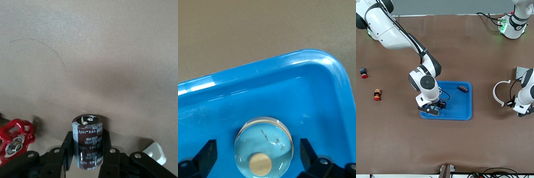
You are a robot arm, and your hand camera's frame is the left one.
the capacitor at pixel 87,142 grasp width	27mm
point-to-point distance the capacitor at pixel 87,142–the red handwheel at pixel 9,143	70mm
